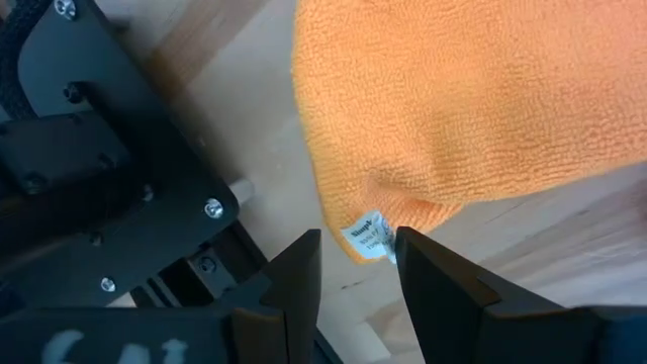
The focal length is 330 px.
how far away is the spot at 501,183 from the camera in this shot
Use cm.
Looks like 10.6 cm.

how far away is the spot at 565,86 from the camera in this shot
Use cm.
Looks like 10.0 cm.

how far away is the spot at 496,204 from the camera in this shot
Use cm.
Looks like 13.6 cm.

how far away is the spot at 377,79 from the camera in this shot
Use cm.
Looks like 11.4 cm.

